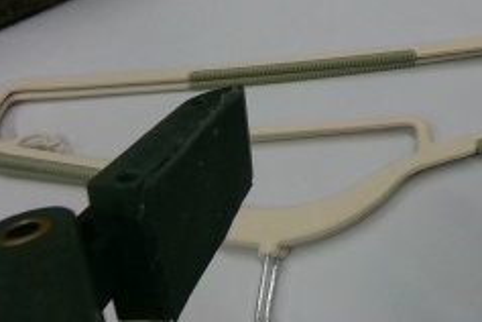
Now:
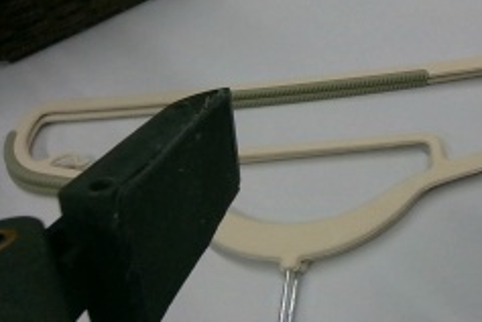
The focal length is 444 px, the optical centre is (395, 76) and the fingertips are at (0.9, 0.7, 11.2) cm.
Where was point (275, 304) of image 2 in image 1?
[253, 291]
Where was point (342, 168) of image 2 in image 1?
[326, 150]
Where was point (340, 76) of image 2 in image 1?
[326, 55]
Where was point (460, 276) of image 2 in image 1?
[445, 262]
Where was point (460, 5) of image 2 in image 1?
out of view
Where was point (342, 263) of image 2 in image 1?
[323, 249]
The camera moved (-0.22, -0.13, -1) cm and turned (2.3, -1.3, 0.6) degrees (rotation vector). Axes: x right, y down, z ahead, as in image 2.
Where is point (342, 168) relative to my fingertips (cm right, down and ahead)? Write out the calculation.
In image 1: (326, 150)
Lens distortion: small
With the camera's turn undone = (326, 150) rotated by (-2.3, 1.3, -0.6) degrees = (337, 169)
Parallax in x = 337 - 342 = -5 px, too small to triangulate
Estimated depth ≈ 24.9 cm
Right of the camera = (x - centre x) × depth / focal length = (342 - 395) × 24.9 / 444 = -3.0 cm
Down from the camera = (y - centre y) × depth / focal length = (168 - 76) × 24.9 / 444 = 5.2 cm
From the fingertips = (right, down, depth) - fingertips = (-3.0, 5.2, 24.9) - (0.9, 0.7, 11.2) = (-3.9, 4.5, 13.7) cm
Is that point where the fingertips would close? no
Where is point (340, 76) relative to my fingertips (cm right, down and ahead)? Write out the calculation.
In image 1: (326, 55)
Lens distortion: small
With the camera's turn undone = (326, 55) rotated by (-2.3, 1.3, -0.6) degrees = (336, 74)
Parallax in x = 336 - 340 = -4 px, too small to triangulate
Estimated depth ≈ 30.5 cm
Right of the camera = (x - centre x) × depth / focal length = (340 - 395) × 30.5 / 444 = -3.8 cm
Down from the camera = (y - centre y) × depth / focal length = (76 - 76) × 30.5 / 444 = 0.0 cm
From the fingertips = (right, down, depth) - fingertips = (-3.8, 0.0, 30.5) - (0.9, 0.7, 11.2) = (-4.7, -0.7, 19.3) cm
Is that point where the fingertips would close? no
